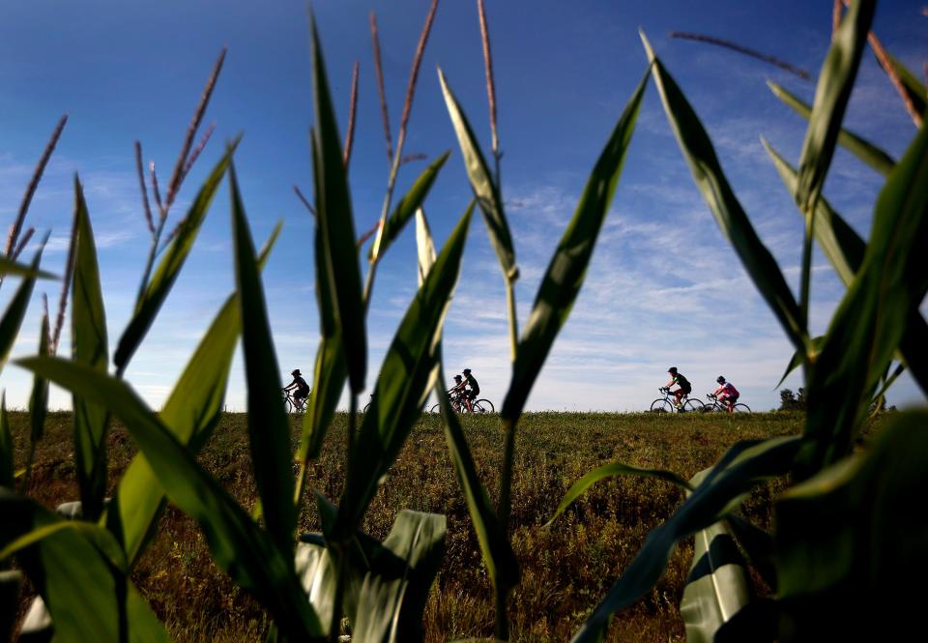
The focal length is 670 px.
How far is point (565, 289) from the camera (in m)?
0.798
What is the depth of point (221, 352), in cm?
87.3
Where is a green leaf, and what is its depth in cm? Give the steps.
Position in the image: (261, 386)
Edges: (232, 165), (284, 548)
Size in the image = √((284 - 232)² + (548 - 165)²) = 387 px
Physical size ≈ 42.0 cm
Distance = focal length × physical size / size in the image = 670 × 42.0 / 387 = 72.7 cm
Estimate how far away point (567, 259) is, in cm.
80.3
